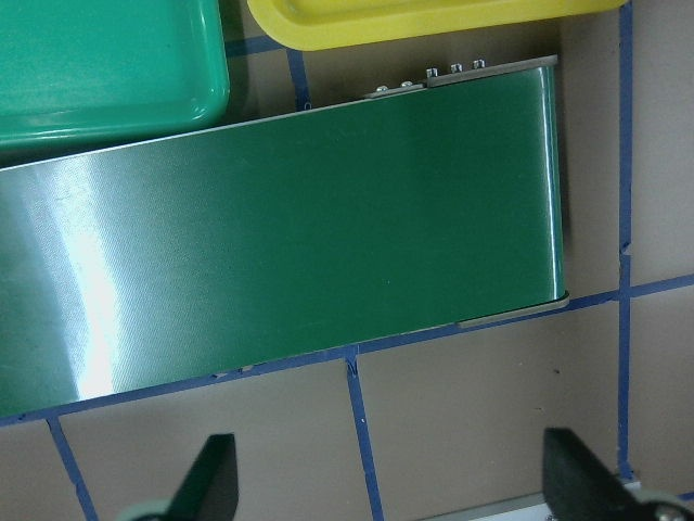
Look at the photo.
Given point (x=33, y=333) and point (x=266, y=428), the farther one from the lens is point (x=266, y=428).
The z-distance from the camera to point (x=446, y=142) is thirty centimetres.
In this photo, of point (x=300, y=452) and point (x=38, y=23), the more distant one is point (x=300, y=452).
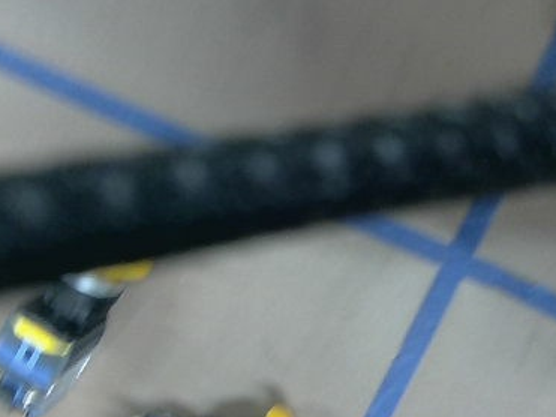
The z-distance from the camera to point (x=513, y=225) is twenty-five centimetres.
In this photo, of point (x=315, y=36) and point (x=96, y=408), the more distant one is point (x=96, y=408).
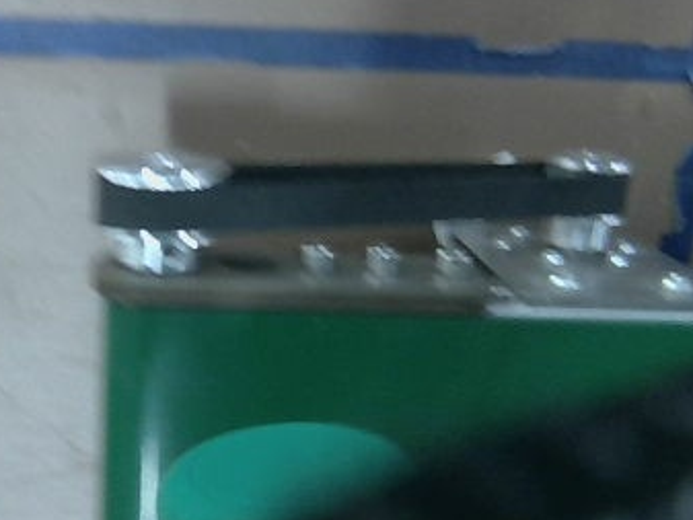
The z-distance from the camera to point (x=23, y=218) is twenty-five centimetres.
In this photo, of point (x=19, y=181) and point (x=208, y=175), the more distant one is point (x=19, y=181).
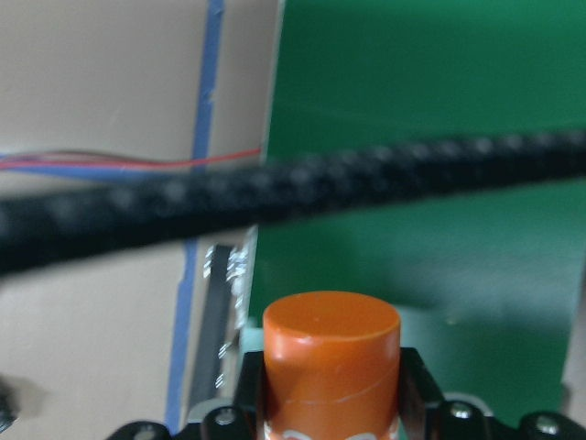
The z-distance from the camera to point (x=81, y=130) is twenty-seven centimetres.
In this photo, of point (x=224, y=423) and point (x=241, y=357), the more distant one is point (x=241, y=357).
